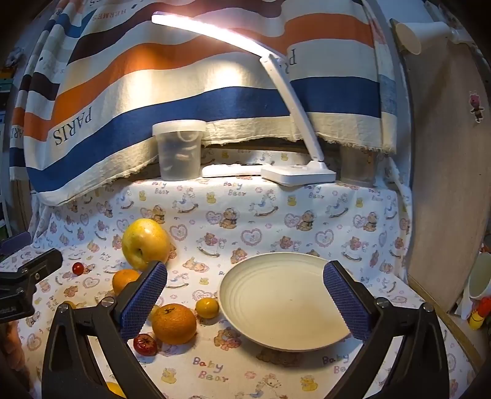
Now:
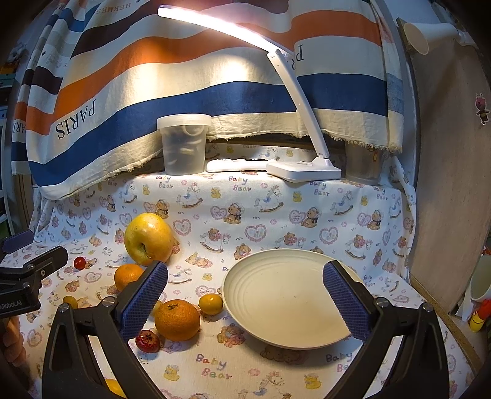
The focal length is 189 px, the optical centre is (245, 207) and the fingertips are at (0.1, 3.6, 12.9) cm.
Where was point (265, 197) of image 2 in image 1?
[260, 201]
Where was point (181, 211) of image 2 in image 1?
[177, 217]
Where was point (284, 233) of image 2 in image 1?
[280, 237]
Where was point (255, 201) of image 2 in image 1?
[250, 205]
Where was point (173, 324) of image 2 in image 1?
[170, 328]
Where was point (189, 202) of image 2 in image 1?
[185, 207]
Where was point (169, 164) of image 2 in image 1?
[165, 170]
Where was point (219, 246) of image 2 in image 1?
[216, 251]
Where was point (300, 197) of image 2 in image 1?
[295, 200]
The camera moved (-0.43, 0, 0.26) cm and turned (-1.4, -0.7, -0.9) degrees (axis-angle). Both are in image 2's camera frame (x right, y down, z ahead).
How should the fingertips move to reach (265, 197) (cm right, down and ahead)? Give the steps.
In image 1: (260, 201)
Lens distortion: small
Corrected for the turn = (260, 201) rotated by (1.4, 0.7, 0.9) degrees = (262, 197)
Parallax in x = 262 − 265 = -3 px, too small to triangulate
Depth by eye ≈ 30.1 cm
Right of the camera = (x − centre x) × depth ÷ focal length = (265 − 245) × 30.1 ÷ 189 = 3.2 cm
Down from the camera = (y − centre y) × depth ÷ focal length = (197 − 207) × 30.1 ÷ 189 = -1.6 cm
From the fingertips = (right, down, depth) − fingertips = (3.2, -1.6, 30.1) − (0.1, 3.6, 12.9) = (3.1, -5.2, 17.2) cm
Between the fingers? no
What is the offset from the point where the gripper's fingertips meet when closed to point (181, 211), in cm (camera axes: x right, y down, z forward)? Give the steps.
In image 1: (177, 217)
Lens distortion: small
Corrected for the turn = (177, 217) rotated by (1.4, 0.7, 0.9) degrees = (180, 211)
Parallax in x = 180 − 181 = -1 px, too small to triangulate
Depth by eye ≈ 31.8 cm
Right of the camera ≈ -11.3 cm
Down from the camera ≈ 0.8 cm
From the fingertips = (right, down, depth) − fingertips = (-11.3, 0.8, 31.8) − (0.1, 3.6, 12.9) = (-11.4, -2.8, 18.9) cm
Between the fingers? no
